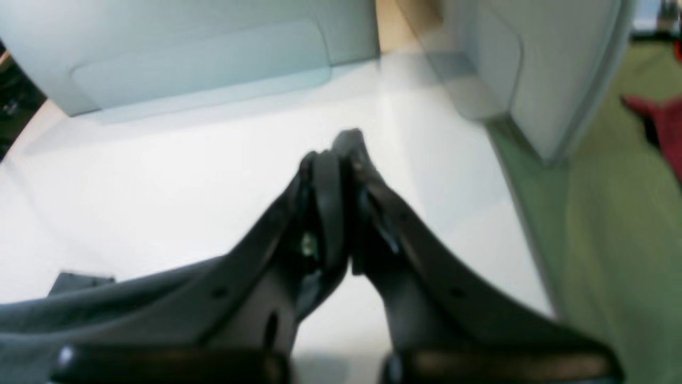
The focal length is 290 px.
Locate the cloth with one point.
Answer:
(106, 304)

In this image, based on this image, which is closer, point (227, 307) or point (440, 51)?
point (227, 307)

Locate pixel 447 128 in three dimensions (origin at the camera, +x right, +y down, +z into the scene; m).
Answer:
(0.165, -0.100, 0.457)

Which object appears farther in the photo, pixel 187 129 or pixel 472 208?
pixel 187 129

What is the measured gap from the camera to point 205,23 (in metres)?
0.494

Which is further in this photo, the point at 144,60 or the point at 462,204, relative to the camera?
the point at 144,60

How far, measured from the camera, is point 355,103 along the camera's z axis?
534mm

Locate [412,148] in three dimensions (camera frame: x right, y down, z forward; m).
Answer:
(0.107, -0.068, 0.445)

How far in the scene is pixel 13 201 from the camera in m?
0.533

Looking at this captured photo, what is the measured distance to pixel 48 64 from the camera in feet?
1.763

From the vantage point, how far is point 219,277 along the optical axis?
6.2 cm

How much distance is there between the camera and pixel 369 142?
46.9 cm

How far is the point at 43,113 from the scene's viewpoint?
0.723m

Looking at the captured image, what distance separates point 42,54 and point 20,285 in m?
0.411

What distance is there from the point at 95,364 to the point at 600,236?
420 millimetres

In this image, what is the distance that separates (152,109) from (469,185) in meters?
0.637

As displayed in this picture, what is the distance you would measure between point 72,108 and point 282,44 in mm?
478

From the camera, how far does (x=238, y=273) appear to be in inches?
2.49
